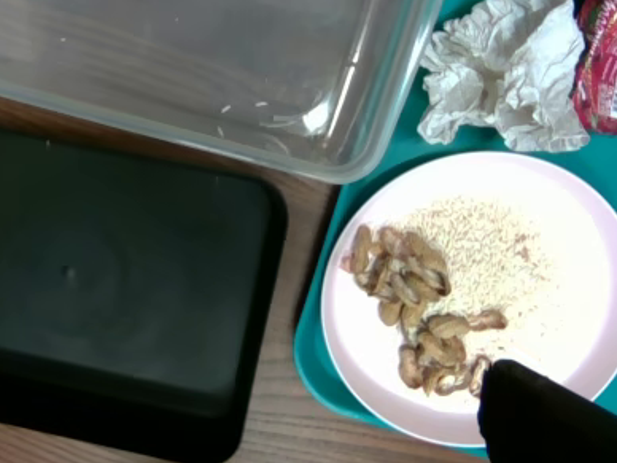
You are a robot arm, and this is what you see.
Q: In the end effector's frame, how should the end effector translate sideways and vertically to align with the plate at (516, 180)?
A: 165mm right, 52mm down
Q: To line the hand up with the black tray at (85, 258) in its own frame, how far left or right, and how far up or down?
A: 101mm left, 116mm down
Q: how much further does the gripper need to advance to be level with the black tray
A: approx. 220mm
